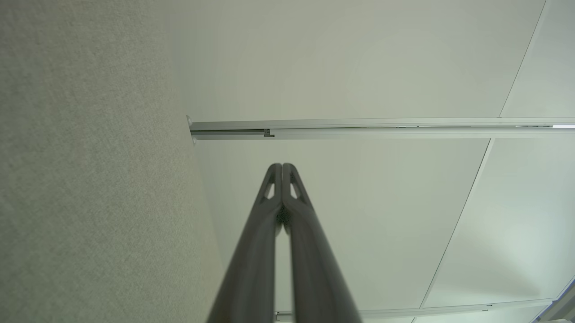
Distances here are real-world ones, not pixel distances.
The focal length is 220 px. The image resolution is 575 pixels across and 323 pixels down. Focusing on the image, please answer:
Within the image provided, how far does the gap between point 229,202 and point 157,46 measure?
65.2cm

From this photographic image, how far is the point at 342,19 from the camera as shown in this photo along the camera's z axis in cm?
58.6

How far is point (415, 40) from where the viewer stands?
61.2 cm

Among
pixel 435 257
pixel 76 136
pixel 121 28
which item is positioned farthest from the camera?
pixel 435 257

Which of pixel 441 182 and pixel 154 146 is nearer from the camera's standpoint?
pixel 154 146

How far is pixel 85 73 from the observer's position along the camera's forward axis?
17.5cm

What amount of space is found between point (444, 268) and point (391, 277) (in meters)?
0.257

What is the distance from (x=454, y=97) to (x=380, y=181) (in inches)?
14.39

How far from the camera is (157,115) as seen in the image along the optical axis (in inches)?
11.37

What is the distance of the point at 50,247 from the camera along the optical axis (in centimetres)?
14.0

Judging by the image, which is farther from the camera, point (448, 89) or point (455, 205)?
point (455, 205)

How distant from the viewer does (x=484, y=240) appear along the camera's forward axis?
94.9cm

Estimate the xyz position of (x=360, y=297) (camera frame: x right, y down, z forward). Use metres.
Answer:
(0.384, 0.765, 1.128)

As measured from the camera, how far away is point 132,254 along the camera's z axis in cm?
21.9

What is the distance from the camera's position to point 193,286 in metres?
0.359

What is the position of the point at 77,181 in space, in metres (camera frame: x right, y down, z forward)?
(-0.163, 0.023, 0.164)

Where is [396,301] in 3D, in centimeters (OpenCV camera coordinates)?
(58.7, 80.4, 114.6)

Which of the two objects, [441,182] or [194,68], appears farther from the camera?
[441,182]

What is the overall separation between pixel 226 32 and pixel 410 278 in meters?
1.317

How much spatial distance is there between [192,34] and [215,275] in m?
0.615

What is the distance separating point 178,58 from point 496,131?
1051mm

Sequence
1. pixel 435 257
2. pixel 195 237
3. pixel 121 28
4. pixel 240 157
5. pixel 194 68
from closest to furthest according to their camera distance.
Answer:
pixel 121 28 → pixel 195 237 → pixel 194 68 → pixel 240 157 → pixel 435 257

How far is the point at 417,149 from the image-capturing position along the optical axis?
0.764 meters
